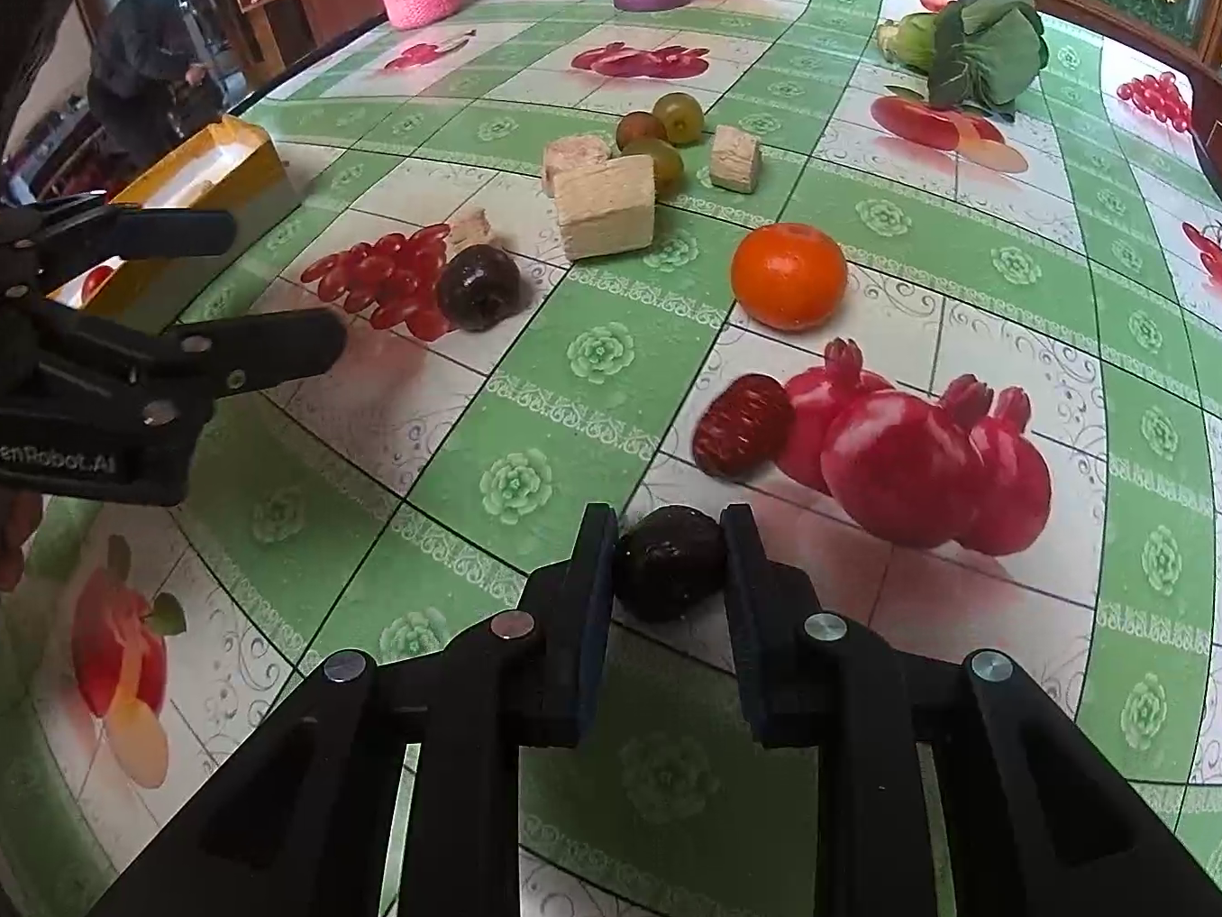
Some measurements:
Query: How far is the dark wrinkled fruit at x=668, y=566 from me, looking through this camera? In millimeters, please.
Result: Around 107mm.
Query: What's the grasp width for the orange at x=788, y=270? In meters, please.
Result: Around 0.03m.
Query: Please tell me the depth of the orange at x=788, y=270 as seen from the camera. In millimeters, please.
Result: Around 151mm.
